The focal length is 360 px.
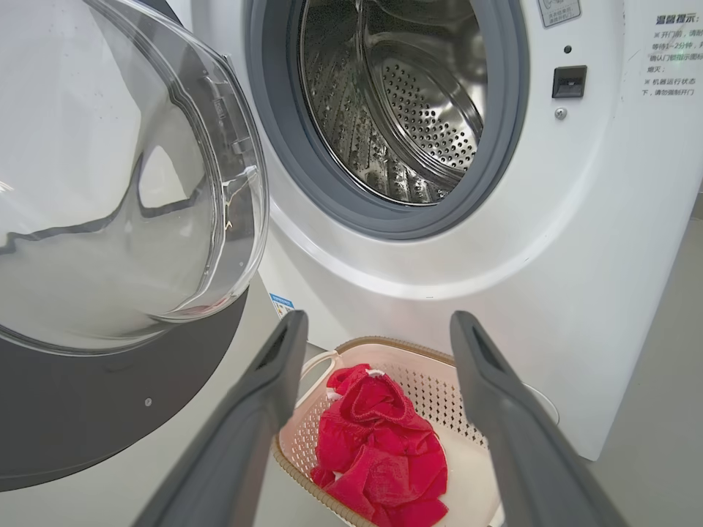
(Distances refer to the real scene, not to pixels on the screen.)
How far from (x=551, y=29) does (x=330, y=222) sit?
1.113 ft

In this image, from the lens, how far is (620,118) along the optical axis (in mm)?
254

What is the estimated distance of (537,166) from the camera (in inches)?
12.68

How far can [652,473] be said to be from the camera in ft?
1.418

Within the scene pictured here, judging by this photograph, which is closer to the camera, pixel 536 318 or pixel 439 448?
pixel 536 318

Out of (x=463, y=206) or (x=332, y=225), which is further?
(x=332, y=225)

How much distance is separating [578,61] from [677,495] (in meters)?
0.526

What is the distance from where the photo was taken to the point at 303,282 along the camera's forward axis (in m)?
0.630

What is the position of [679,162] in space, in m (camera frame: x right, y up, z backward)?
(0.231, 0.072, -0.244)

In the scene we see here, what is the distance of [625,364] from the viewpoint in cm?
34.4

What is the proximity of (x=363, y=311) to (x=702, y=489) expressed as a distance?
0.507 metres

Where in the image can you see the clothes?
[375, 439]

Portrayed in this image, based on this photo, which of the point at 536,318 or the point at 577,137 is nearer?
the point at 577,137

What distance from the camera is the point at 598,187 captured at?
0.285 meters

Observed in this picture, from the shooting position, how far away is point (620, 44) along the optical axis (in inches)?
9.46

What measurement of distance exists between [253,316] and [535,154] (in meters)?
0.741

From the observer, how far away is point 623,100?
24.8 centimetres

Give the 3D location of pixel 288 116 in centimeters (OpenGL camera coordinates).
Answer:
(-8.7, 20.1, -51.5)
